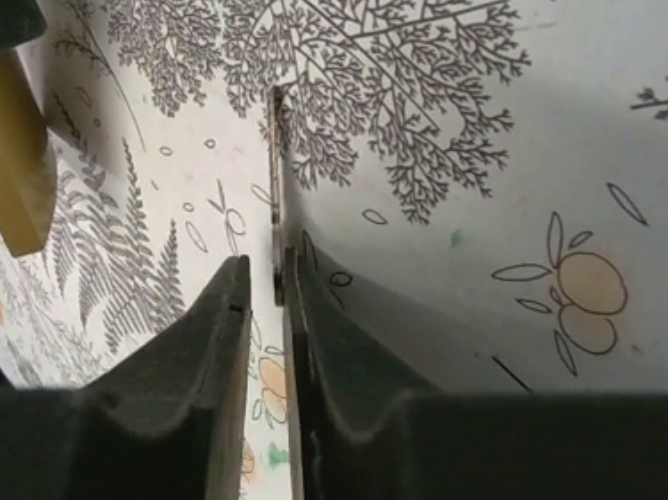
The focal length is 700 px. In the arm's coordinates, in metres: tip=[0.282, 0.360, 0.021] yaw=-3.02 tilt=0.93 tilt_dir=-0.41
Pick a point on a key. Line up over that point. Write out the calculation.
Key: pixel (275, 184)
Spot straight below the gripper: (268, 272)
Offset right in the image ≈ -0.005 m
Offset up in the image ≈ 0.018 m
Image right, in the arm's axes = (cos(yaw), sin(yaw)) = (cos(-3.02), sin(-3.02)) = (-0.993, -0.121)
Image up, in the arm's axes = (-sin(yaw), cos(yaw)) = (0.121, -0.993)
Move = offset right * image right + offset up * image up = -0.005 * (-0.993, -0.121) + 0.018 * (0.121, -0.993) = (0.007, -0.017) m
New position = tip + move = (0.282, 0.360) + (0.007, -0.017) = (0.289, 0.343) m
Distance to move = sqrt(0.007^2 + (-0.017)^2) = 0.018 m
Lined up already (within 0.02 m)? 0.018 < 0.02, so yes
